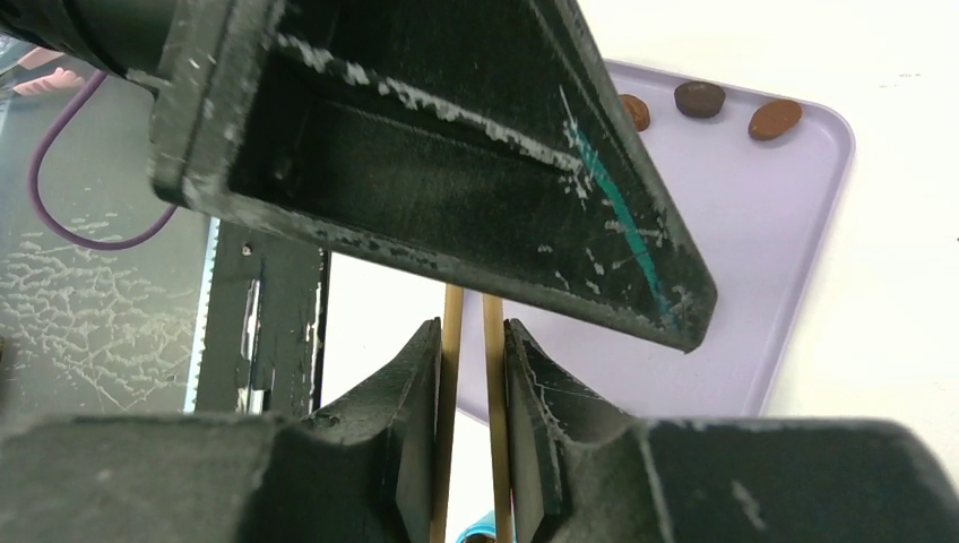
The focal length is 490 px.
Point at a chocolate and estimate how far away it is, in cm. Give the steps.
Location: (700, 96)
Edge pixels: (700, 82), (700, 118)
Span in the image = 118 - 82 = 36 px
Real span ≈ 2.7 cm
Distance = focal length * real span / span in the image = 490 * 2.7 / 36 = 36.8 cm
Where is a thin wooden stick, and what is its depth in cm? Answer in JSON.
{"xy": [498, 451], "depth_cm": 12.0}
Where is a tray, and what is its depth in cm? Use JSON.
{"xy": [753, 191], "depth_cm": 35.2}
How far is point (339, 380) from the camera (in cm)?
39.8
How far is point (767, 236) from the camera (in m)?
0.341
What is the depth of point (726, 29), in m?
0.393
